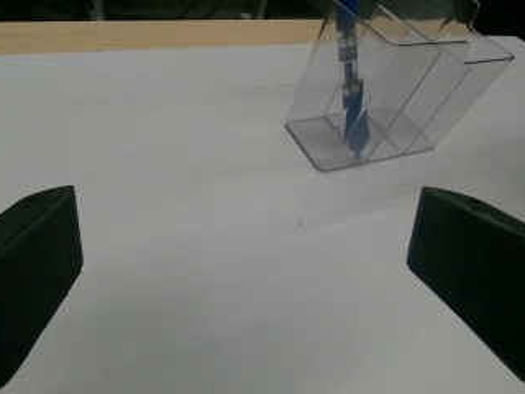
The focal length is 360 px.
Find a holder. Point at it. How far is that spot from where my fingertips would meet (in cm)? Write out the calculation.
Where the fingertips would meet: at (252, 220), depth: about 11.4 cm
Holder: at (399, 91), depth: about 22.0 cm
Forward = object depth - fingertip depth = 22.0 - 11.4 = 10.6 cm
Right of the fingertips: about 10.1 cm
Down from the fingertips: about -7.4 cm
Distance = sqrt(forward^2 + right^2 + down^2) = sqrt(10.6^2 + 10.1^2 + (-7.4)^2) = 16.4 cm
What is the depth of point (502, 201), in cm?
27.9
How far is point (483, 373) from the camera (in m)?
0.188
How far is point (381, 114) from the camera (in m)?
0.234
